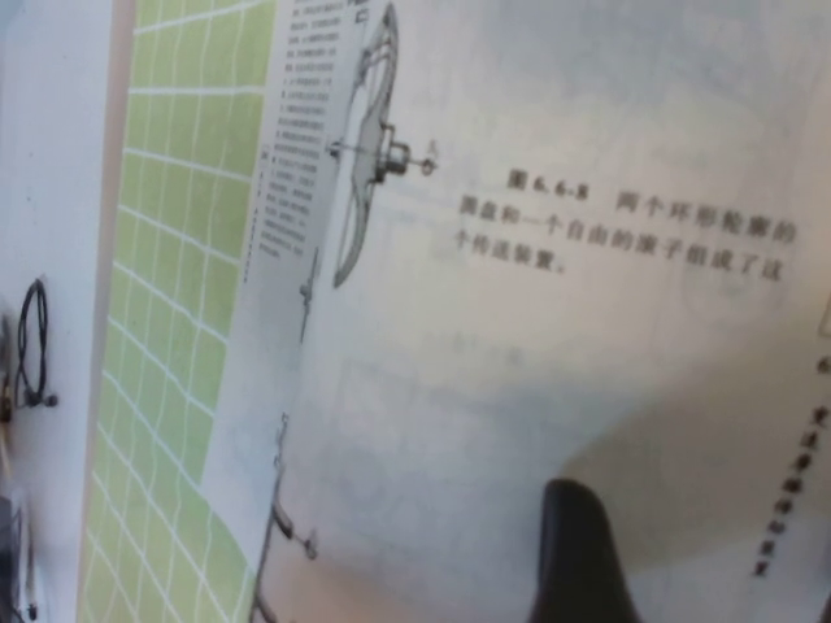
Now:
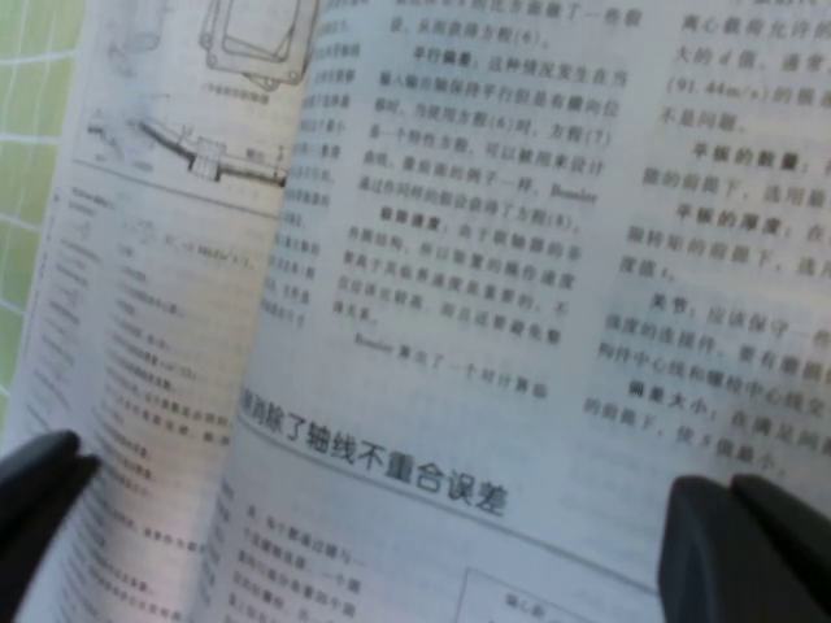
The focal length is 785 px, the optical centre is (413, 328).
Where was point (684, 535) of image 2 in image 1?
on the gripper
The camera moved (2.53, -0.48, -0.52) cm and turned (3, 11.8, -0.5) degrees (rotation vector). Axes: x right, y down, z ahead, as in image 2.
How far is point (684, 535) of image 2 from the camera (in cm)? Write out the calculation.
Match in image 1: it moves with the camera, so can't triangulate
Depth ≈ 10.7 cm
